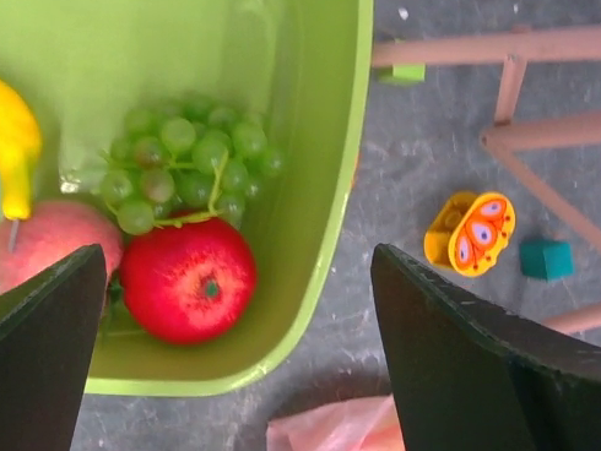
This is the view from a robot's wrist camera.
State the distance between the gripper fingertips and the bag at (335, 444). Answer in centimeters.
about 23.3 cm
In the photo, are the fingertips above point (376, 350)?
yes
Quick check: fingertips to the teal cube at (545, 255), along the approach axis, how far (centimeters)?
about 12.9 cm
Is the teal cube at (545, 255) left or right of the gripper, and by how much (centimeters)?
right: 22.4 cm
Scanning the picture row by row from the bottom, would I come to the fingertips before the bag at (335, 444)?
no
